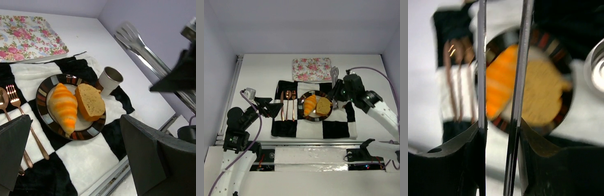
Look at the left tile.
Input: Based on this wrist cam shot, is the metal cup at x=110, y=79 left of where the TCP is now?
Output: Nope
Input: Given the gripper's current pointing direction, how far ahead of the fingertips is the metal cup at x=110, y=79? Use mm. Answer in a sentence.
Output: For the fingertips to be even with the metal cup at x=110, y=79, the arm must advance 302mm.
